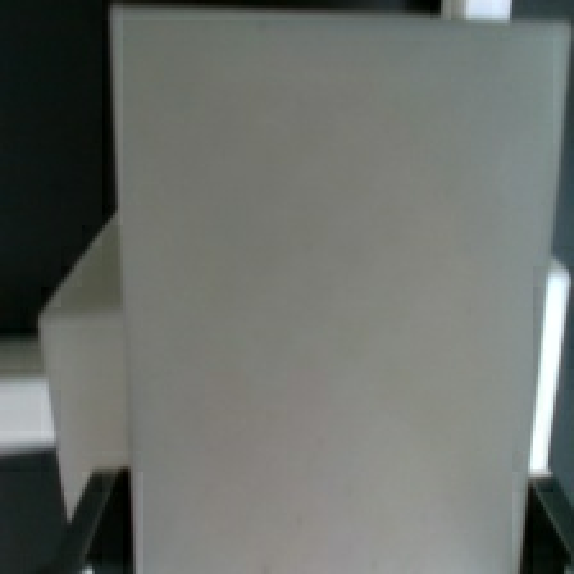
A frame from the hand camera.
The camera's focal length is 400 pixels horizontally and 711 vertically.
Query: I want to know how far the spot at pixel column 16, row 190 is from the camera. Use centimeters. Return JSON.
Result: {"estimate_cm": 21.5}
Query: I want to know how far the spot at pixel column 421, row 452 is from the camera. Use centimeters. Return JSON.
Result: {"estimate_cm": 7.7}
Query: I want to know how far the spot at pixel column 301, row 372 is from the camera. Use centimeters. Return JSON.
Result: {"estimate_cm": 7.4}
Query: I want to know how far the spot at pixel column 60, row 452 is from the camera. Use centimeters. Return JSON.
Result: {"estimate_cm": 15.9}
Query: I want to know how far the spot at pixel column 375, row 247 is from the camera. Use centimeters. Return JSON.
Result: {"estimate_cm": 7.1}
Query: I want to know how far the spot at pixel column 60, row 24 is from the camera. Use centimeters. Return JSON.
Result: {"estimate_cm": 20.1}
